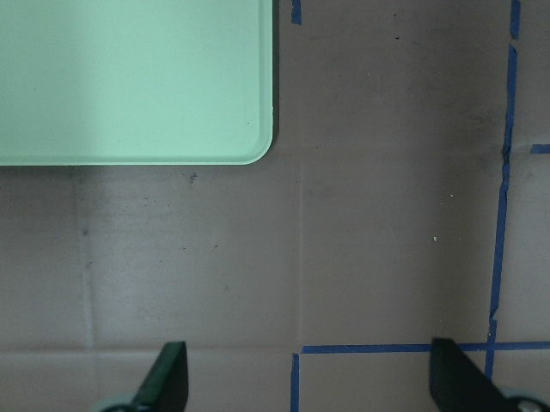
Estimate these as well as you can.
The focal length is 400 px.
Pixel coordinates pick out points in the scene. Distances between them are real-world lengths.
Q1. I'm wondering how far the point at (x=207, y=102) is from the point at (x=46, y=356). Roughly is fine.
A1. ~35 cm.

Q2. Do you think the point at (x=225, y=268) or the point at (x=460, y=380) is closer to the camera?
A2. The point at (x=460, y=380).

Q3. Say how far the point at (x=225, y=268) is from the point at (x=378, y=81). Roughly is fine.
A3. ~27 cm.

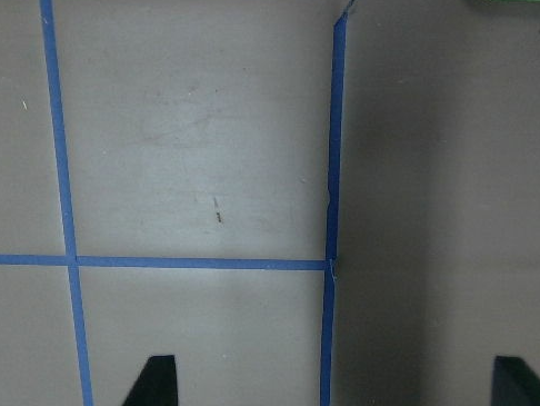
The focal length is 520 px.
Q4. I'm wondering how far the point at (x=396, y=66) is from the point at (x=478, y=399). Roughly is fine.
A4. ~34 cm.

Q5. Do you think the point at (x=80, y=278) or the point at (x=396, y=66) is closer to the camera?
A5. The point at (x=396, y=66).

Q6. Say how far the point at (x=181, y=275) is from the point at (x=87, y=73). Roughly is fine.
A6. ~20 cm.

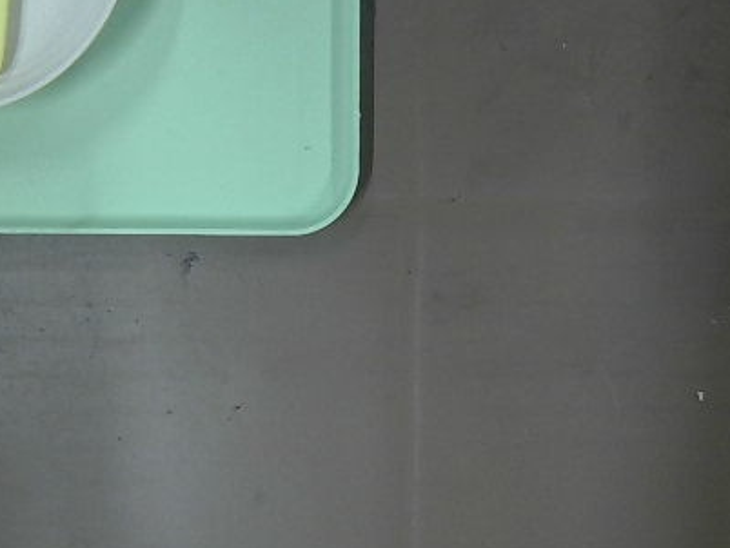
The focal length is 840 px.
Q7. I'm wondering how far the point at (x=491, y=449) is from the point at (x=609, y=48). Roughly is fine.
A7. ~22 cm.

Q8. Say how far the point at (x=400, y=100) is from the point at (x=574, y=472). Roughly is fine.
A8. ~22 cm.

